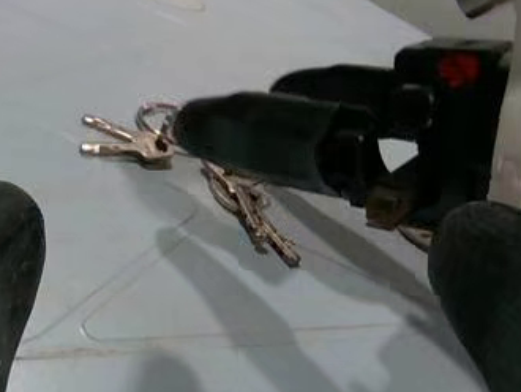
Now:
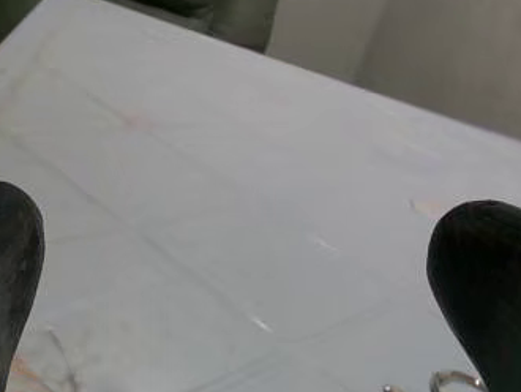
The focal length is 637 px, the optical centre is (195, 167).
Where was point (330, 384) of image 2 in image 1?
[19, 119]
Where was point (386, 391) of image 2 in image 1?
[85, 122]
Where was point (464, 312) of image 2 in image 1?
on the gripper
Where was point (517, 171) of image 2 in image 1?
out of view
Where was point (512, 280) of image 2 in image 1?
on the gripper
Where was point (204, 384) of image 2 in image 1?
out of view
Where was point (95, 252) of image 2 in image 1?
out of view
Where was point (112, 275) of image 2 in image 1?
out of view
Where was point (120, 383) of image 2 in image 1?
out of view
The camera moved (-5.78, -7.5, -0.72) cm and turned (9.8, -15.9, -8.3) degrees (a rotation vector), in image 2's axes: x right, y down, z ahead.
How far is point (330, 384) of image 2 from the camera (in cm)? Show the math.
Same point in image 1: (19, 119)
Lens distortion: small
Corrected for the turn = (19, 119) rotated by (-9.8, 15.9, 8.3) degrees = (201, 217)
Disparity in y = 217 - 384 = -167 px
Pixels from centre = 217 - 167 = 50 px
Depth = (focal length * move down - pixels from centre * move ahead) / disparity = (637 * (-7.5) - 50 * (-0.72)) / (-167) = (-4777.5 - (-36)) / (-167) = -4741.5 / (-167) = 28.4 cm
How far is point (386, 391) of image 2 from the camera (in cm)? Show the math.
Same point in image 1: (85, 122)
Lens distortion: small
Corrected for the turn = (85, 122) rotated by (-9.8, 15.9, 8.3) degrees = (263, 229)
Disparity in y = 229 - 391 = -162 px
Pixels from centre = 229 - 167 = 62 px
Depth = (focal length * move down - pixels from centre * move ahead) / disparity = (637 * (-7.5) - 62 * (-0.72)) / (-162) = (-4777.5 - (-44.64)) / (-162) = -4732.86 / (-162) = 29.2 cm
